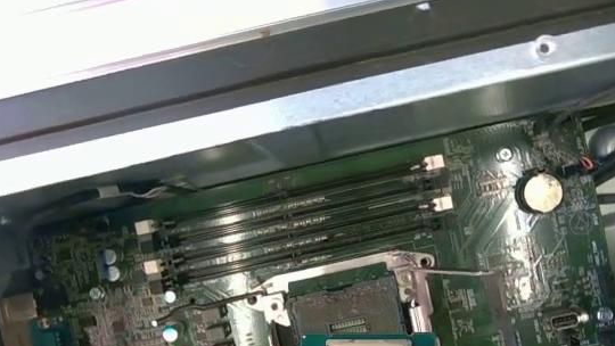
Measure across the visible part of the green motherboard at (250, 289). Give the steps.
Real size: about 29.8 cm
Edge pixels: (35, 295), (611, 281)
Apparent size = sqrt((611 - 35)^2 + (295 - 281)^2) = 576 px
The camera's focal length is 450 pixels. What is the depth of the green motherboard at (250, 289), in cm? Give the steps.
Depth = focal length * real size / apparent size = 450 * 29.8 / 576 = 23.3 cm
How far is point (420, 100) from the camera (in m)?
0.092
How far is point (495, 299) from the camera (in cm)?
24.1
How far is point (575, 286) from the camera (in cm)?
24.0
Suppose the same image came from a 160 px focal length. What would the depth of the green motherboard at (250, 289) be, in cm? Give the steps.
Depth = focal length * real size / apparent size = 160 * 29.8 / 576 = 8.3 cm
